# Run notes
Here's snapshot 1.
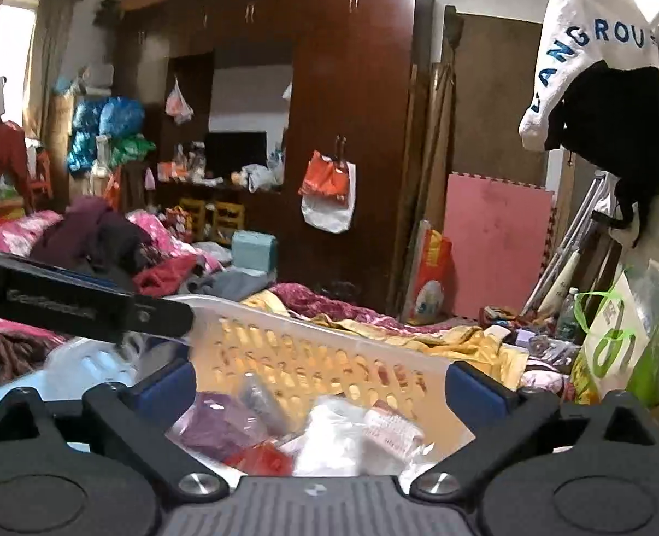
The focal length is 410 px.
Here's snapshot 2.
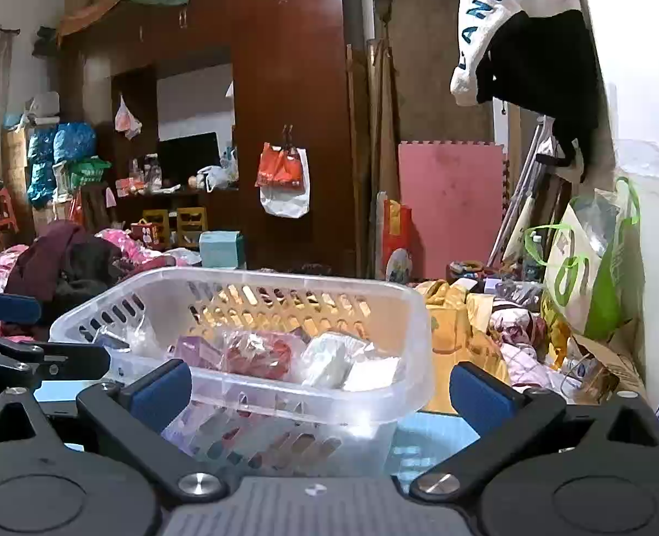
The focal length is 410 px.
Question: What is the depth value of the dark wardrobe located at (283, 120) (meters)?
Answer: 2.41

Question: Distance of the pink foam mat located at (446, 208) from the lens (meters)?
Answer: 2.64

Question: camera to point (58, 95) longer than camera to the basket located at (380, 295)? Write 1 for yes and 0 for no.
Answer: 1

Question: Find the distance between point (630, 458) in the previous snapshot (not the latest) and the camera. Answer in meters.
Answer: 0.05

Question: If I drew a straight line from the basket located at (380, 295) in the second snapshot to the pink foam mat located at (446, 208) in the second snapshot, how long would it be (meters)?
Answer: 2.43

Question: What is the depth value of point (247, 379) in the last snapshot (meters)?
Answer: 0.22

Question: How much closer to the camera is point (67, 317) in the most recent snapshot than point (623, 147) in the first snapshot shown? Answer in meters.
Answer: 0.59

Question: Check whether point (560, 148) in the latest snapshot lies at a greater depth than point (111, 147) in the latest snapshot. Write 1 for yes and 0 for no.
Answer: 0

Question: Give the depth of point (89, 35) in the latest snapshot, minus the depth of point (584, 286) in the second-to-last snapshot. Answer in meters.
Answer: 1.22

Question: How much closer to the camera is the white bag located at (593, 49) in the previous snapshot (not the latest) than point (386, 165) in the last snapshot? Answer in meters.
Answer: 1.78

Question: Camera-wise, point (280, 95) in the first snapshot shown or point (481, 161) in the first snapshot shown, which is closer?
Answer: point (481, 161) in the first snapshot shown

